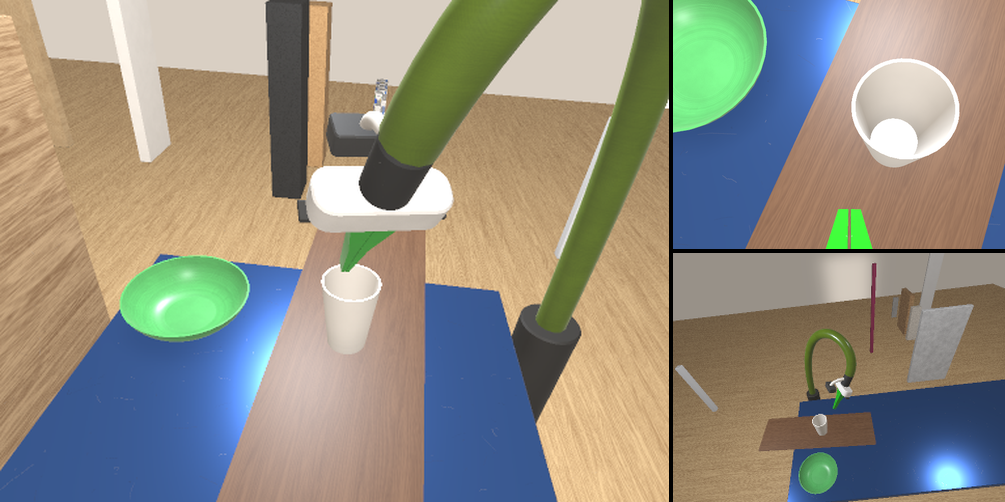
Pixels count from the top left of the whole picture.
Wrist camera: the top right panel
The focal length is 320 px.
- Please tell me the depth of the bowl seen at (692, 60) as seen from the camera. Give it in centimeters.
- 39.4 centimeters
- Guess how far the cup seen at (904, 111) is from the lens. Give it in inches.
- 12.9 inches
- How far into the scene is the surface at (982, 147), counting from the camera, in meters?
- 0.336 meters
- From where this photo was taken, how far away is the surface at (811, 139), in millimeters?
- 355 millimeters
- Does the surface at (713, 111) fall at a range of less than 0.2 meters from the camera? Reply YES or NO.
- NO
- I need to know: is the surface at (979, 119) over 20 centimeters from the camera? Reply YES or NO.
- YES
